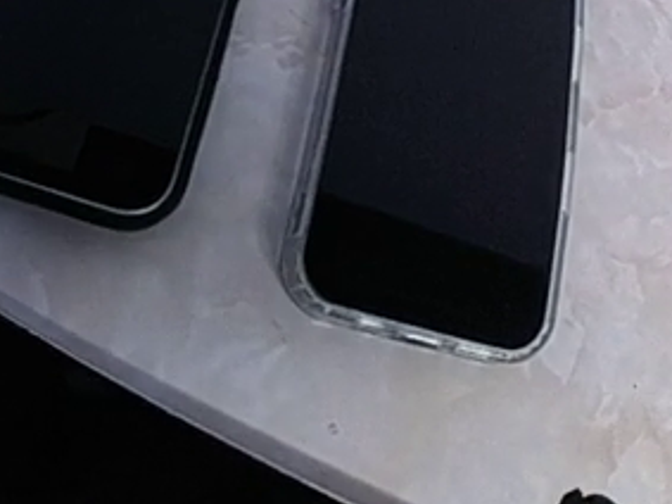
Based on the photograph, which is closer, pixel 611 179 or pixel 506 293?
pixel 506 293

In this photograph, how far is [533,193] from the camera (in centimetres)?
22.7

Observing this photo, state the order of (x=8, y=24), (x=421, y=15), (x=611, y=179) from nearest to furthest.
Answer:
1. (x=8, y=24)
2. (x=421, y=15)
3. (x=611, y=179)

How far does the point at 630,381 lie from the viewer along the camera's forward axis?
23.9 centimetres

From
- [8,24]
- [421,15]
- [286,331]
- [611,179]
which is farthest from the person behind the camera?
[611,179]

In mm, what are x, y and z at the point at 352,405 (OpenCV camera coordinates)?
(5, 38, 208)

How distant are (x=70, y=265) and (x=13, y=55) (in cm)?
5.1

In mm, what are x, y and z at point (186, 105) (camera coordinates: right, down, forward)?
(-35, -35, 194)

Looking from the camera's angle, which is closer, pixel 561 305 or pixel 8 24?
pixel 8 24

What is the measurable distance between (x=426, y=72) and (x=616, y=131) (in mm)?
73

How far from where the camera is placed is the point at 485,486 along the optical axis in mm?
216

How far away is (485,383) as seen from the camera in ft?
0.73

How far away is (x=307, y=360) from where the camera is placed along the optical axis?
0.20 m

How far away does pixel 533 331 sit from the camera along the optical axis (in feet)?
0.72

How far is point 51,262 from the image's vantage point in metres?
0.19

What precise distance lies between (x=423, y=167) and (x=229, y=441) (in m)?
0.08

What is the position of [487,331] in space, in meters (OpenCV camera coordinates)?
(0.039, 0.021, 0.214)

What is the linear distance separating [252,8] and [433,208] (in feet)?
0.23

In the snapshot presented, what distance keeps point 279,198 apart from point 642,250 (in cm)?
11.7

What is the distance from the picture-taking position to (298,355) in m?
0.20

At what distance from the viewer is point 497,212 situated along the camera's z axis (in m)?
0.22

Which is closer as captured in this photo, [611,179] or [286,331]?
[286,331]

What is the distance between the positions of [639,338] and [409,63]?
108 millimetres
